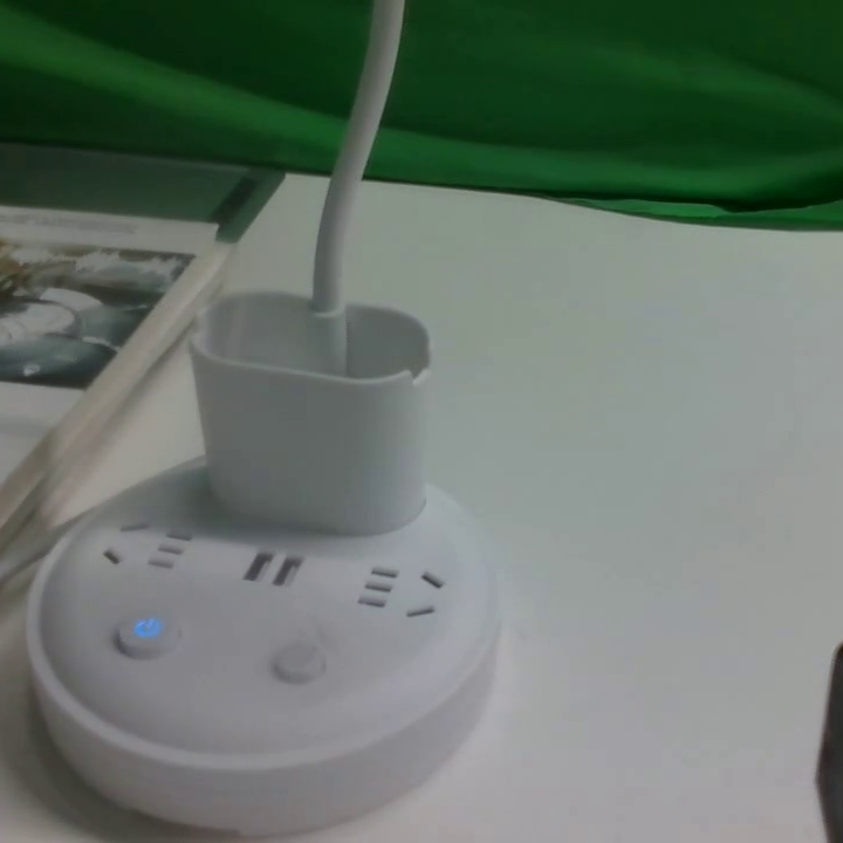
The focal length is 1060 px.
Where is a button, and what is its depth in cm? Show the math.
Pixel: (148, 636)
Endpoints: (116, 637), (179, 637)
Apparent size = 179 - 116 = 63 px
True size ~ 1.6 cm
Depth = focal length * true size / apparent size = 1060 * 1.6 / 63 = 26.9 cm
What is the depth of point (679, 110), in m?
0.619
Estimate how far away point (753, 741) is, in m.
0.300
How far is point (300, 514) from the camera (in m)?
0.317
